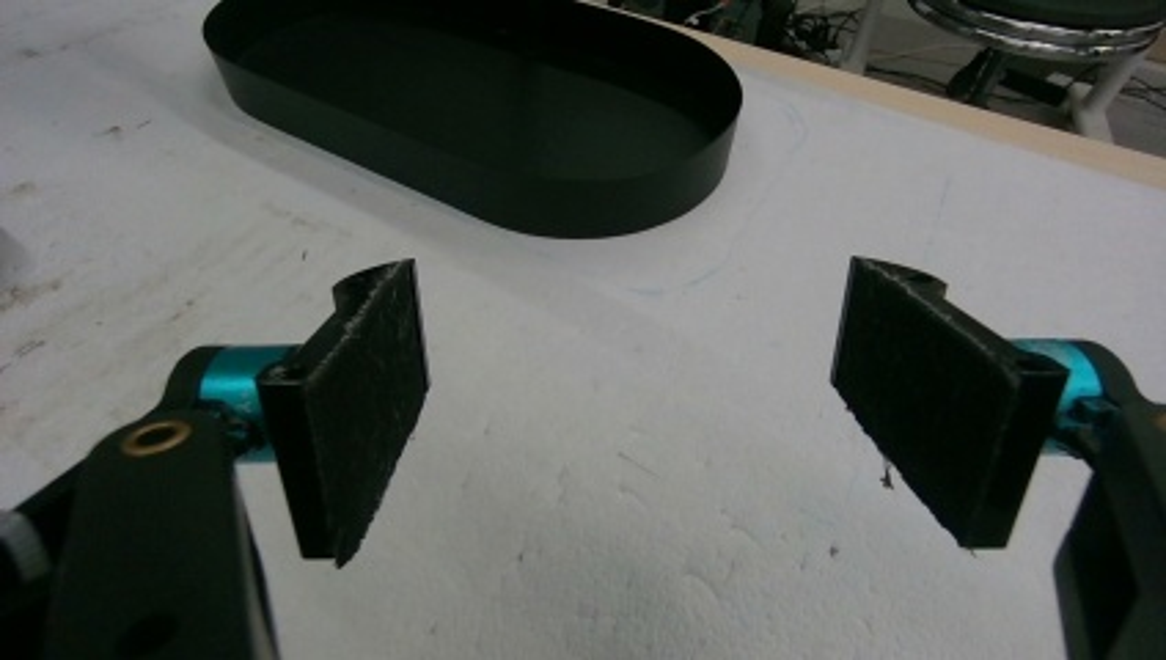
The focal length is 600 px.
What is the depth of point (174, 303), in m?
0.218
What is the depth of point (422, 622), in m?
0.149
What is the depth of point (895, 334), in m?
0.095
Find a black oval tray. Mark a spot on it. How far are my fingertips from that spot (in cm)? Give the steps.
Where the fingertips would meet: at (628, 375), depth ≈ 11.2 cm
Black oval tray: at (545, 111), depth ≈ 31.2 cm
Ahead = object depth - fingertip depth = 31.2 - 11.2 = 20.0 cm
Right of the fingertips ≈ -2.7 cm
Down from the fingertips ≈ -12.4 cm
Straight-line distance = √(ahead² + right² + down²) = √(20.0² + (-2.7)² + (-12.4)²) = 23.7 cm
